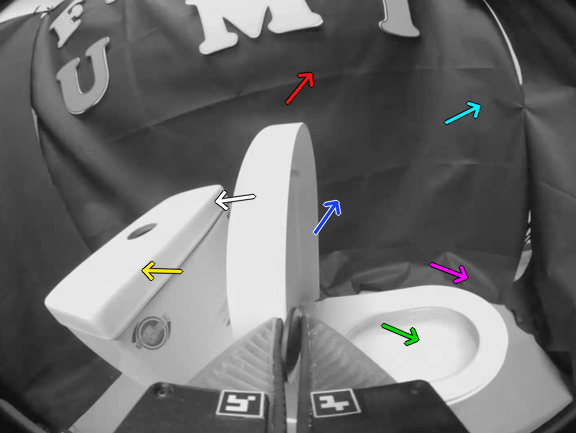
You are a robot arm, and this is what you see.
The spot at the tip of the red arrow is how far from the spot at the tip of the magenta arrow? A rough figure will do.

~44 inches

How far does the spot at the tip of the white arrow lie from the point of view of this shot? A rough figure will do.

~17 inches

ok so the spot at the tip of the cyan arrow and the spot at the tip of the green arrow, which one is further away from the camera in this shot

the spot at the tip of the cyan arrow

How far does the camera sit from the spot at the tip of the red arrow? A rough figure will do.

~28 inches

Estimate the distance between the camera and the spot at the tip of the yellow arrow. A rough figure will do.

~9 inches

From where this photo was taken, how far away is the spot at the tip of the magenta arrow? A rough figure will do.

~36 inches

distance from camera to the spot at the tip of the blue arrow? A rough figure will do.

~38 inches

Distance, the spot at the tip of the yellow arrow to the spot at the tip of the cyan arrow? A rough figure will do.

~41 inches

